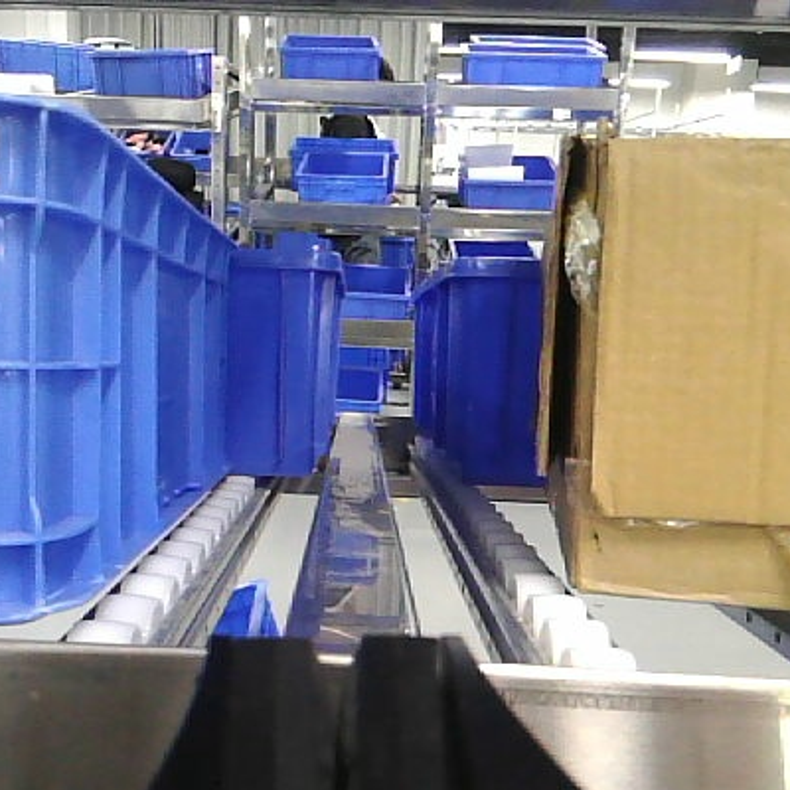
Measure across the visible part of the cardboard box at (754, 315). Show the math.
True size ≈ 19.2 cm
Endpoints: (754, 141), (754, 605)
Size in pixels = 605 − 141 = 464 px
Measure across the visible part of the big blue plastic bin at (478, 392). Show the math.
True size ≈ 17.0 cm
Endpoints: (478, 259), (478, 482)
Size in pixels = 482 − 259 = 223 px
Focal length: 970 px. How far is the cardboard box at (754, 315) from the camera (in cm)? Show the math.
Distance = focal length × true size / size in pixels = 970 × 19.2 / 464 = 40.1 cm
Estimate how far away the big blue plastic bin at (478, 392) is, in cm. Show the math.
Distance = focal length × true size / size in pixels = 970 × 17.0 / 223 = 73.9 cm
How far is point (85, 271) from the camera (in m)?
0.336
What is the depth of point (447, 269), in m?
0.761
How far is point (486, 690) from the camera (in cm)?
9.8
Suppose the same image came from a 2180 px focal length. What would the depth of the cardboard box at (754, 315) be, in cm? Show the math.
Distance = focal length × true size / size in pixels = 2180 × 19.2 / 464 = 90.2 cm
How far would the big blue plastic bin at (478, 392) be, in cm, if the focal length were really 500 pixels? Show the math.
Distance = focal length × true size / size in pixels = 500 × 17.0 / 223 = 38.1 cm
